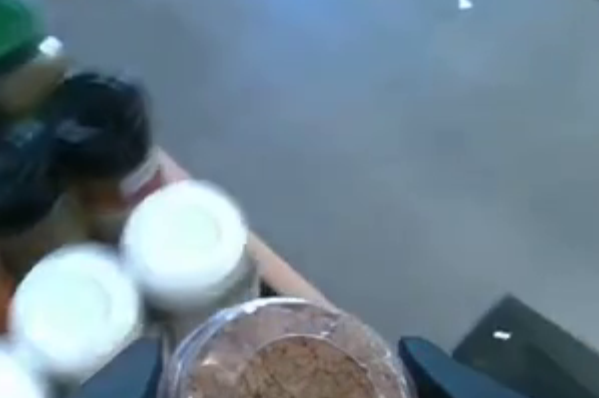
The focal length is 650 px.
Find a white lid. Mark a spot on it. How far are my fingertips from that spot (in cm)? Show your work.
Where the fingertips would meet: pixel (283, 367), depth ≈ 10.9 cm
White lid: pixel (77, 301), depth ≈ 22.6 cm
Ahead = object depth − fingertip depth = 22.6 − 10.9 = 11.7 cm
Right of the fingertips ≈ -6.0 cm
Down from the fingertips ≈ -0.3 cm
Straight-line distance = √(ahead² + right² + down²) = √(11.7² + (-6.0)² + (-0.3)²) = 13.2 cm
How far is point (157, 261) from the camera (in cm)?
23.2
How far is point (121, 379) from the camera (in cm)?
8.8
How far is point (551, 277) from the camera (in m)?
1.255
